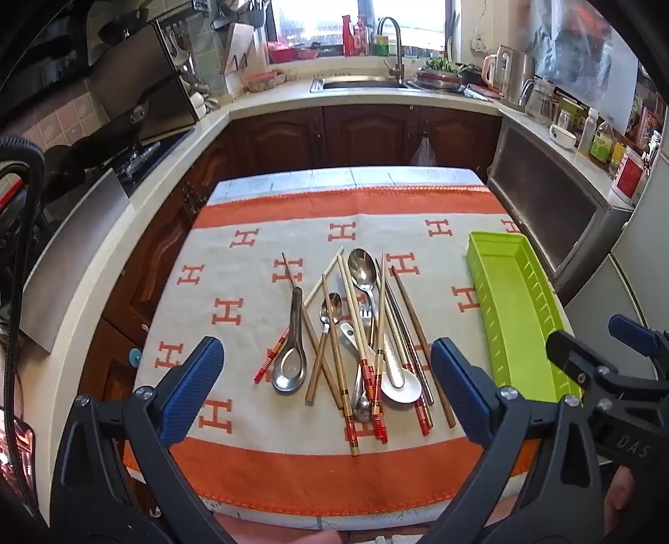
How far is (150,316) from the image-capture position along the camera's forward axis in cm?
43.6

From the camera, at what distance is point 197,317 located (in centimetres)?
34.2

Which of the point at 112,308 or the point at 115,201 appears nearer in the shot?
the point at 112,308

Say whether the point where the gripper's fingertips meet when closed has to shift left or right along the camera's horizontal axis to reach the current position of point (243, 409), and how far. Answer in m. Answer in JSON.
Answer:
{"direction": "left", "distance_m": 0.099}

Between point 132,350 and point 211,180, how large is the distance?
22.13 inches

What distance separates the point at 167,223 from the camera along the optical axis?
0.506 meters

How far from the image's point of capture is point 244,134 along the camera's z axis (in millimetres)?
872

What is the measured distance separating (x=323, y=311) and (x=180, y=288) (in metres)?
0.247

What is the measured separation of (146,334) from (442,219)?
0.627m

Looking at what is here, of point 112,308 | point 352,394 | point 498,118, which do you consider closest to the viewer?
point 352,394

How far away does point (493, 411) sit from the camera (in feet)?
0.183

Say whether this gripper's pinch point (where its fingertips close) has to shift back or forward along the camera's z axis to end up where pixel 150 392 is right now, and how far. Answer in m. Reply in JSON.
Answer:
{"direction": "back", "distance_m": 0.069}

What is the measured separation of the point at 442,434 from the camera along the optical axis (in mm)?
216

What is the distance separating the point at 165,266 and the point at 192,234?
12.1 cm

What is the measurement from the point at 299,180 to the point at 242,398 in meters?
0.466

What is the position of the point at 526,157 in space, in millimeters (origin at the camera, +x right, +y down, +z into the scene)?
(727, -385, 673)

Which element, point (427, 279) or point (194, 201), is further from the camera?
point (194, 201)

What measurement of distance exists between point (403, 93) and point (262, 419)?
1020 millimetres

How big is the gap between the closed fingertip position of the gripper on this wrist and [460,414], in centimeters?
7.9

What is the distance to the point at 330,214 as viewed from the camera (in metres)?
0.470

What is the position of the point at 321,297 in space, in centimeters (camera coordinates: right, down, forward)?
(-0.9, 4.9, 35.4)

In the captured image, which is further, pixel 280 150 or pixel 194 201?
pixel 280 150

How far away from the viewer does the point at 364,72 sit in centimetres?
111.5

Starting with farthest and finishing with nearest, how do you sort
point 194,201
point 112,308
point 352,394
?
point 194,201 > point 112,308 > point 352,394

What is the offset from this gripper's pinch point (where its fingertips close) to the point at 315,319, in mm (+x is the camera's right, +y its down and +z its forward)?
(-16, 41, 201)

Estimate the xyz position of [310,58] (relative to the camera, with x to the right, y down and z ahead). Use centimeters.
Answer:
(-9.7, -111.0, 107.8)

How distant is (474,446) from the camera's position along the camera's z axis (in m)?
0.197
